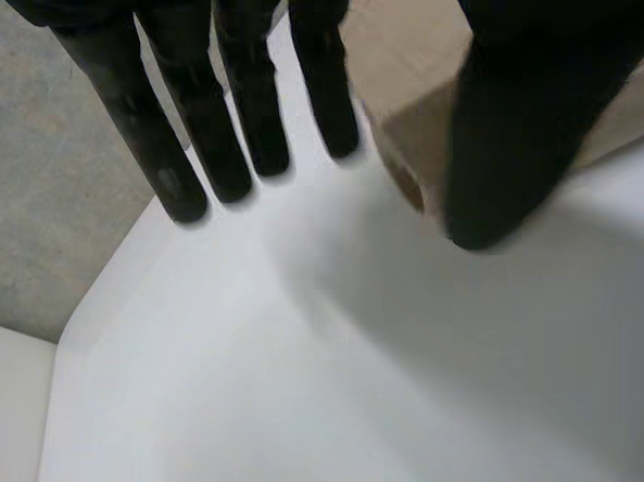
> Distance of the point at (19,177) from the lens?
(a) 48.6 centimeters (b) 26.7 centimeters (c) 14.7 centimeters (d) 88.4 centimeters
a
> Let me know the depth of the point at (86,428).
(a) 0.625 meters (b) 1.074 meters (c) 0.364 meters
c
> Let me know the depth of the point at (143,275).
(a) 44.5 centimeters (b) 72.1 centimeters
a
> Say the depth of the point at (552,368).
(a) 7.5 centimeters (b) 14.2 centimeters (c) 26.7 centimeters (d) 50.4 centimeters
b
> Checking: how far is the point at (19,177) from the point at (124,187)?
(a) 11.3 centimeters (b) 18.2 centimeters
a
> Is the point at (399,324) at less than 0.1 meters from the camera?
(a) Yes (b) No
b
